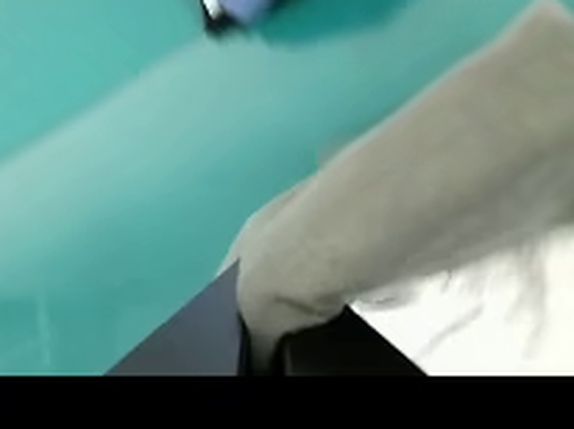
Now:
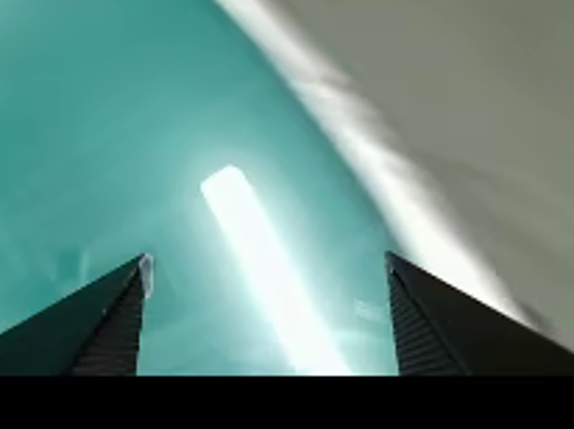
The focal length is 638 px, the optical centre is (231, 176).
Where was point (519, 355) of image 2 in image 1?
on the gripper
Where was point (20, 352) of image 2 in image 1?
on the gripper
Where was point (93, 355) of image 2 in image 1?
on the gripper
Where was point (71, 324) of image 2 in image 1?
on the gripper
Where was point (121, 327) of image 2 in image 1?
on the gripper
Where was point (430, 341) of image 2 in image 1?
on the gripper
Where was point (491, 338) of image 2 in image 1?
on the gripper
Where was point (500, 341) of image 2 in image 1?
on the gripper
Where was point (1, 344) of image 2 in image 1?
on the gripper
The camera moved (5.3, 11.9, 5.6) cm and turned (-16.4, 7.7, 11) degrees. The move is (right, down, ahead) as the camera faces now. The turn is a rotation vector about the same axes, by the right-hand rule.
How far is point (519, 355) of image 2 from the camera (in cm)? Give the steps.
Same point in image 1: it moves with the camera, so can't triangulate
Depth ≈ 11.2 cm
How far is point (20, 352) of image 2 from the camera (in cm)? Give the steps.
Same point in image 1: it moves with the camera, so can't triangulate
Depth ≈ 11.0 cm
